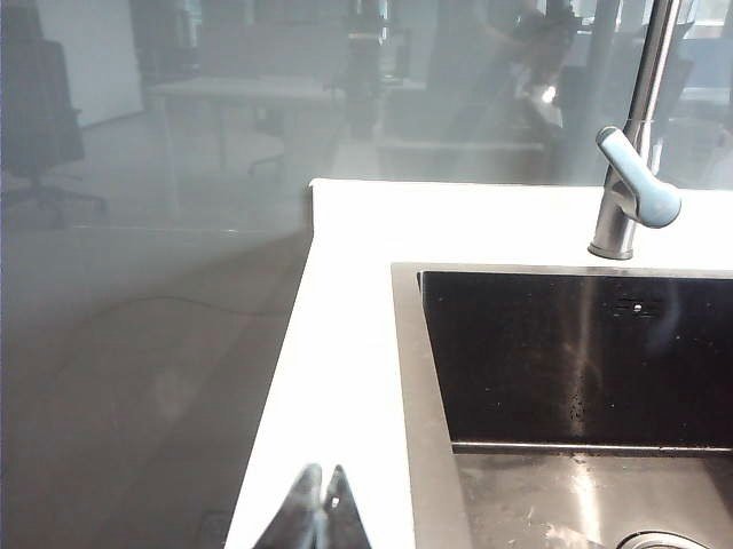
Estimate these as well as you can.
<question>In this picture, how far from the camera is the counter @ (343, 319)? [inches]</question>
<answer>15.8 in</answer>
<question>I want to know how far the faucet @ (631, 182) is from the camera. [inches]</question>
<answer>18.9 in</answer>
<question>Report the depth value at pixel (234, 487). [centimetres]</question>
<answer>79.9 cm</answer>
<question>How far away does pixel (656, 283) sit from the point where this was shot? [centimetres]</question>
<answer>51.0 cm</answer>
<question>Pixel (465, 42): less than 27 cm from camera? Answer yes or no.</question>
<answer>no</answer>
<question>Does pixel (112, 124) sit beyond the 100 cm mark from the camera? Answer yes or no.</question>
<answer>no</answer>
